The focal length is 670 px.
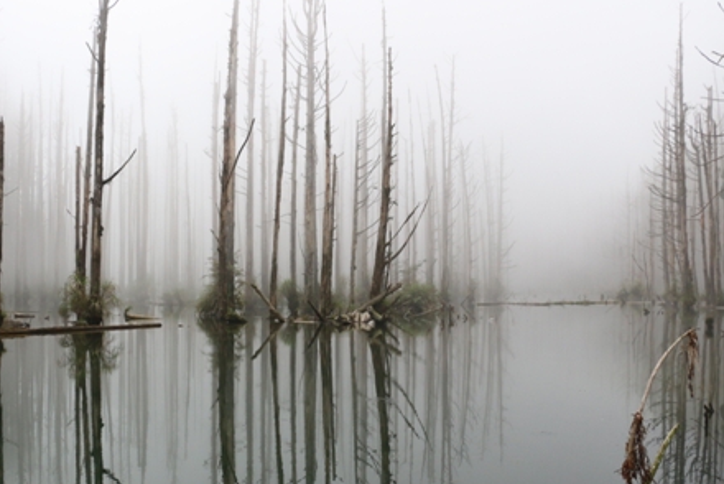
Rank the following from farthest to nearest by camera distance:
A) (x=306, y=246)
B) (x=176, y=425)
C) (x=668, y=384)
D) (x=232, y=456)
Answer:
1. (x=306, y=246)
2. (x=668, y=384)
3. (x=176, y=425)
4. (x=232, y=456)

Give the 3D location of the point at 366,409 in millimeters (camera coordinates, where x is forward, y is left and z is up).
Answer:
(5019, -28, -1260)

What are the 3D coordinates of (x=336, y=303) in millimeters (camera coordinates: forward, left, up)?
(17478, 679, -1619)

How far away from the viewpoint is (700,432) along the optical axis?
4430 millimetres

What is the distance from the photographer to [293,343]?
10484mm

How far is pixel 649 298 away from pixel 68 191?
30.9m

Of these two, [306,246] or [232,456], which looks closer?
[232,456]

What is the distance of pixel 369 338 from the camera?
11631 mm

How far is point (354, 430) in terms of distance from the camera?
431 cm

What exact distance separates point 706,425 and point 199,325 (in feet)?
41.3

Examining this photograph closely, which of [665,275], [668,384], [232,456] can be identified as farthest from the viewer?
[665,275]

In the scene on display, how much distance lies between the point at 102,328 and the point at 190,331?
5.82 ft

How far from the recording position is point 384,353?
30.0ft

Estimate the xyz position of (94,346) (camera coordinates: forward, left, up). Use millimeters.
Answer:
(9847, 4038, -1576)

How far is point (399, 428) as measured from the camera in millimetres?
4430

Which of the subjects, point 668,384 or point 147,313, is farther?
point 147,313

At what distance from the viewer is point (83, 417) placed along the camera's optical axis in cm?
463

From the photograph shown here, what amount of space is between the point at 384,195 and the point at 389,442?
11.5 meters

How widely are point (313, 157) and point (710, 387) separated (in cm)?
1491

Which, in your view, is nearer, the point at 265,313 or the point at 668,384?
the point at 668,384

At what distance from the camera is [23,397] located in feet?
17.3

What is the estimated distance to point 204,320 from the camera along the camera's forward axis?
16513mm

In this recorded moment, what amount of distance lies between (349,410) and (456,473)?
160 cm
